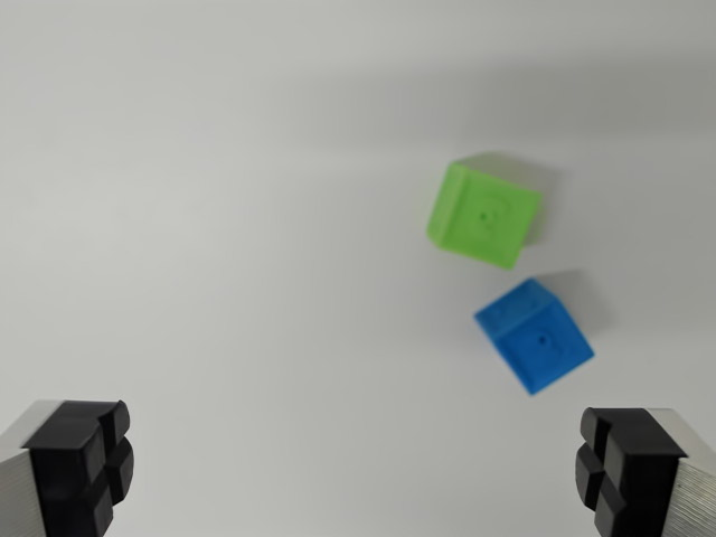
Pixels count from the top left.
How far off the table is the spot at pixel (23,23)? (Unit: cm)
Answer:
~0.0 centimetres
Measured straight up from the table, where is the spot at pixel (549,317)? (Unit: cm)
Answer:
~5.0 centimetres
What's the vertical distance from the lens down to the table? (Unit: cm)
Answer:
~41.9 centimetres
